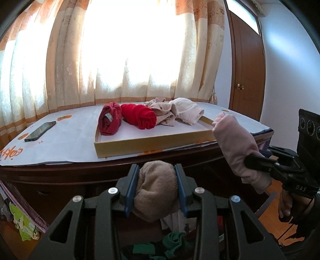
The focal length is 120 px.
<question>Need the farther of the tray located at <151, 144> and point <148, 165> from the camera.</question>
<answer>The tray located at <151, 144> is further away.</answer>
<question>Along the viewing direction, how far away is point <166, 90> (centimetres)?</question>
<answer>74.1 cm.</answer>
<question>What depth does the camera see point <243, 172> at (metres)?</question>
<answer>0.154 m or so.</answer>
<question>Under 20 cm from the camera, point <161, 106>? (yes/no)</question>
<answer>No</answer>
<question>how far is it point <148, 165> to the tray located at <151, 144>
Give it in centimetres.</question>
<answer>Approximately 10.8 cm.</answer>
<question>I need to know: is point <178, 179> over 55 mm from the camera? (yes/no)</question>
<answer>Yes</answer>
